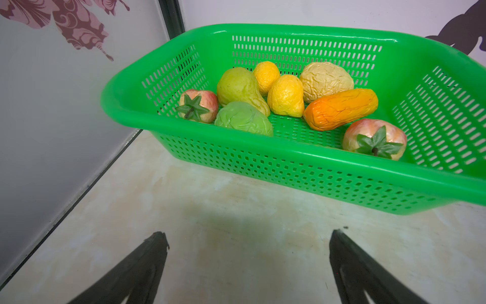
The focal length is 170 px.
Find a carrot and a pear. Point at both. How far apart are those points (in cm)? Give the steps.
Carrot: pixel (340, 109), depth: about 22.7 cm
Pear: pixel (240, 87), depth: about 24.0 cm
Gap across the image: about 13.8 cm
Depth gap = 24.0 - 22.7 = 1.3 cm
Total distance = sqrt(gap across the image^2 + depth gap^2) = sqrt(13.8^2 + 1.3^2) = 13.9 cm
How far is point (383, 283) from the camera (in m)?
0.060
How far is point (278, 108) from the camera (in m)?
0.253
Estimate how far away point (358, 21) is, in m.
0.338
